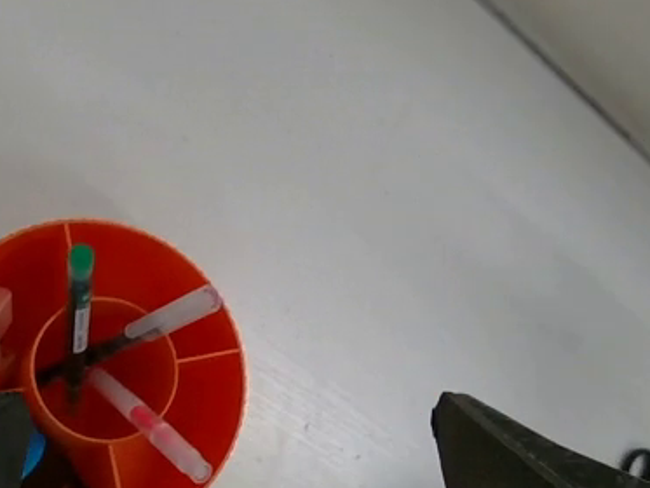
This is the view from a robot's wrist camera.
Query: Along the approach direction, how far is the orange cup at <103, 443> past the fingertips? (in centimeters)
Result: About 5.9 cm, forward only.
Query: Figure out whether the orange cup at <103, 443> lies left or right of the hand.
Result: Left.
